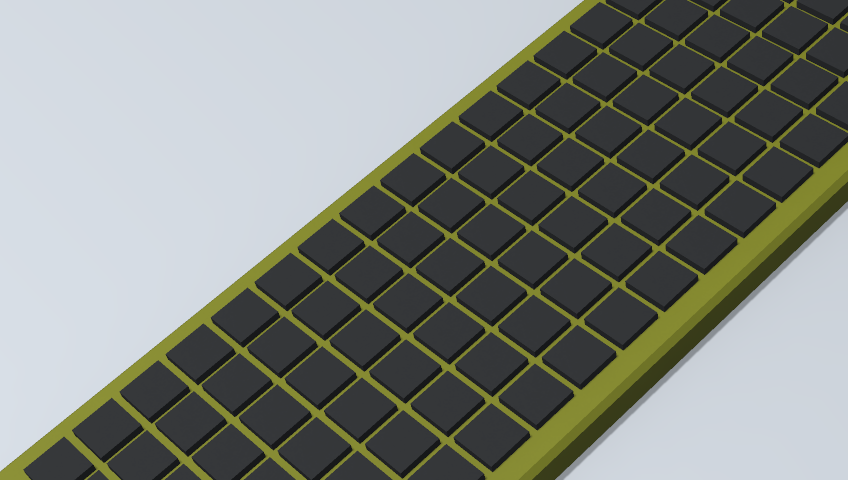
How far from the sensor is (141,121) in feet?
2.070

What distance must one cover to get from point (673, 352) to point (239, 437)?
135 mm

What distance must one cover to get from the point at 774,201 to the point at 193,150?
21.6 centimetres

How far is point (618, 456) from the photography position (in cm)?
49.8

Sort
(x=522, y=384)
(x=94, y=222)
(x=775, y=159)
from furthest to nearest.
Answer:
(x=94, y=222) > (x=775, y=159) > (x=522, y=384)

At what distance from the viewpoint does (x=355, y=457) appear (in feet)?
1.618

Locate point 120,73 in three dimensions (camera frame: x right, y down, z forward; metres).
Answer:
(-0.119, -0.065, 0.651)

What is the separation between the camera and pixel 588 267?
1.723 feet

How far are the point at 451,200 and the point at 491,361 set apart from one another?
69 mm

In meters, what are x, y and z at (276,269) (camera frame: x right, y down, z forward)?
(-0.049, 0.010, 0.547)

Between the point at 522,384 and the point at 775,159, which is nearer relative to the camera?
the point at 522,384

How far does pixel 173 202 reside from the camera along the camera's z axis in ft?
1.968

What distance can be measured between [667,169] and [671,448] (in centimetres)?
10.1

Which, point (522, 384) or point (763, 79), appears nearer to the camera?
point (522, 384)

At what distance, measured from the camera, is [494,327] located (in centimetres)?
52.0

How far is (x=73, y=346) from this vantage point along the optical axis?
1.847 feet

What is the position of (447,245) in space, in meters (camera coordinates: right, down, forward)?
(0.008, 0.002, 0.541)

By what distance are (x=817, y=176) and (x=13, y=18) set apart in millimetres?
340

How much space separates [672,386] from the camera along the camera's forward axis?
0.511 meters

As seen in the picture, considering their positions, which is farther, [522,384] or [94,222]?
[94,222]

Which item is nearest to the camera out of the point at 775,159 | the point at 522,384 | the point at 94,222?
the point at 522,384

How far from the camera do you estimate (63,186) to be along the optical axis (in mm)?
615

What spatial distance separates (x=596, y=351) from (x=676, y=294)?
32 mm
